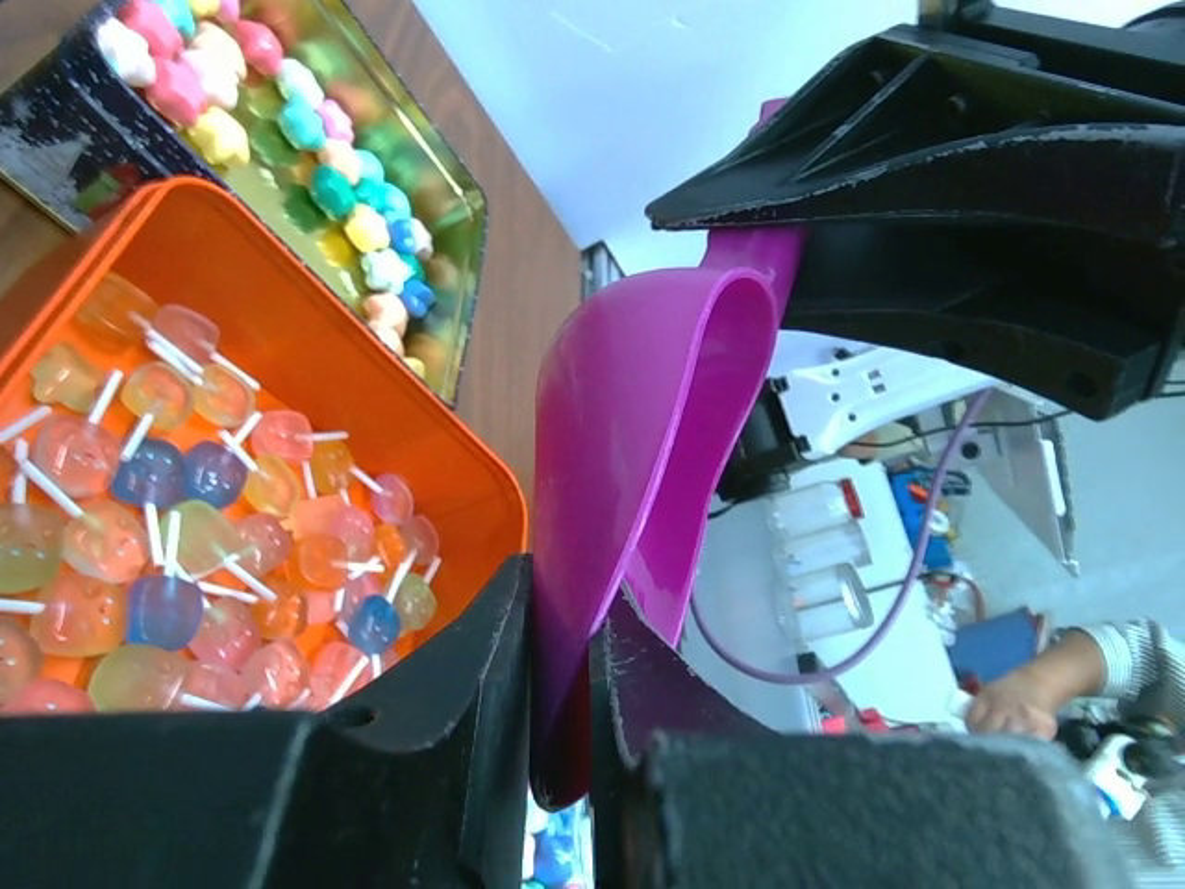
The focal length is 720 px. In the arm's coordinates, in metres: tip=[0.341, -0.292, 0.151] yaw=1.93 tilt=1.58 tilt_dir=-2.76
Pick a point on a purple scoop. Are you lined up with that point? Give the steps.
Purple scoop: pixel (652, 375)
Spot straight below the gripper: (160, 712)
Error right in the picture ≈ -0.026 m (measured parallel to the ground, though from here the point appears right of the landing spot)
Error up in the picture ≈ 0.014 m
Picture right, in the arm's axes = (cos(yaw), sin(yaw)) = (cos(1.93), sin(1.93)) = (-0.352, 0.936)
Picture up, in the arm's axes = (-sin(yaw), cos(yaw)) = (-0.936, -0.352)
Move = error right × picture right + error up × picture up = -0.026 × (-0.352, 0.936) + 0.014 × (-0.936, -0.352) = (-0.004, -0.029) m
New position = tip + move = (0.341, -0.292) + (-0.004, -0.029) = (0.337, -0.321) m
Distance to move = √((-0.004)² + (-0.029)²) = 0.029 m
Lined up (within 0.02 m)? 0.029 ≥ 0.02, so no
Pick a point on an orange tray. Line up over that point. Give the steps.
Orange tray: pixel (182, 239)
Spot straight below the gripper: (160, 712)
Error right in the picture ≈ -0.071 m (measured parallel to the ground, though from here the point appears right of the landing spot)
Error up in the picture ≈ 0.119 m
Picture right, in the arm's axes = (cos(yaw), sin(yaw)) = (cos(1.93), sin(1.93)) = (-0.352, 0.936)
Picture up, in the arm's axes = (-sin(yaw), cos(yaw)) = (-0.936, -0.352)
Move = error right × picture right + error up × picture up = -0.071 × (-0.352, 0.936) + 0.119 × (-0.936, -0.352) = (-0.086, -0.108) m
New position = tip + move = (0.341, -0.292) + (-0.086, -0.108) = (0.255, -0.400) m
Distance to move = √((-0.086)² + (-0.108)²) = 0.138 m
Already lined up (within 0.02 m)? 0.138 ≥ 0.02, so no
